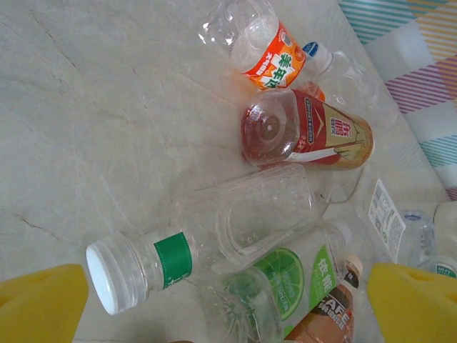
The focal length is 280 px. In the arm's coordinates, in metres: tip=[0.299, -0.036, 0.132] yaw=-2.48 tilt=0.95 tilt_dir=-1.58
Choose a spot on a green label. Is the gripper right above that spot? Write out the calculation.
Green label: at (173, 250)
Going straight down, the gripper lands at: (138, 265)
Offset right in the image ≈ 0.018 m
Offset up in the image ≈ 0.006 m
Image right, in the arm's axes = (cos(yaw), sin(yaw)) = (cos(-2.48), sin(-2.48)) = (-0.789, -0.614)
Image up, in the arm's axes = (-sin(yaw), cos(yaw)) = (0.614, -0.789)
Move = offset right · image right + offset up · image up = 0.018 · (-0.789, -0.614) + 0.006 · (0.614, -0.789) = (-0.011, -0.016) m
New position = tip + move = (0.299, -0.036) + (-0.011, -0.016) = (0.288, -0.052) m
Length of the move = √((-0.011)² + (-0.016)²) = 0.019 m
Lined up (within 0.02 m)? 0.019 < 0.02, so yes
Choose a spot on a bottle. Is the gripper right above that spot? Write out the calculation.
Bottle: at (229, 223)
Going straight down, the gripper lands at: (138, 265)
Offset right in the image ≈ 0.051 m
Offset up in the image ≈ 0.023 m
Image right, in the arm's axes = (cos(yaw), sin(yaw)) = (cos(-2.48), sin(-2.48)) = (-0.789, -0.614)
Image up, in the arm's axes = (-sin(yaw), cos(yaw)) = (0.614, -0.789)
Move = offset right · image right + offset up · image up = 0.051 · (-0.789, -0.614) + 0.023 · (0.614, -0.789) = (-0.026, -0.049) m
New position = tip + move = (0.299, -0.036) + (-0.026, -0.049) = (0.273, -0.085) m
Length of the move = √((-0.026)² + (-0.049)²) = 0.055 m
Lined up (within 0.02 m)? 0.055 ≥ 0.02, so no
